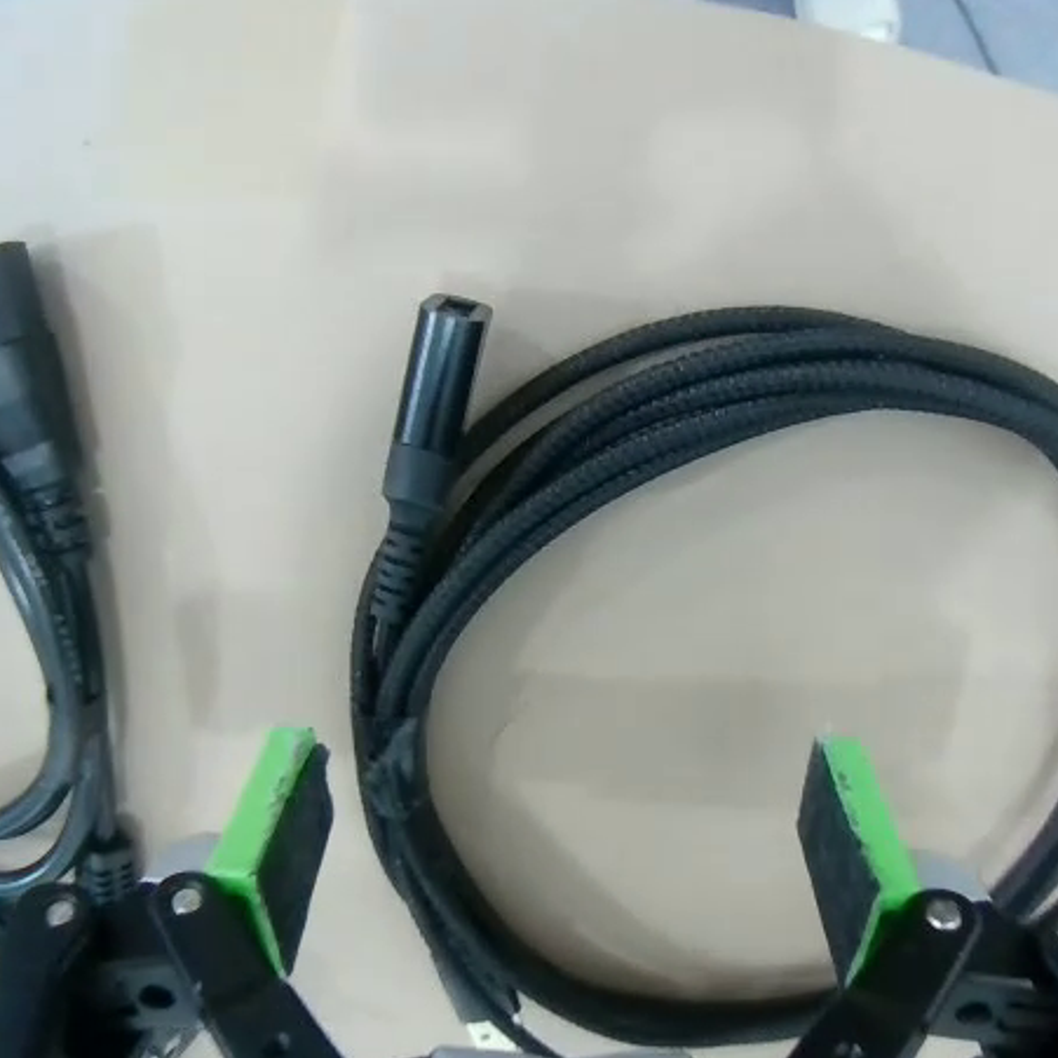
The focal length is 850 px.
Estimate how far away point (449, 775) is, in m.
0.160
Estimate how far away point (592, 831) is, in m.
0.165
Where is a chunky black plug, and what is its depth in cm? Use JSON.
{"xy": [449, 324], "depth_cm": 11.7}
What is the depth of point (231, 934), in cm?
7.9
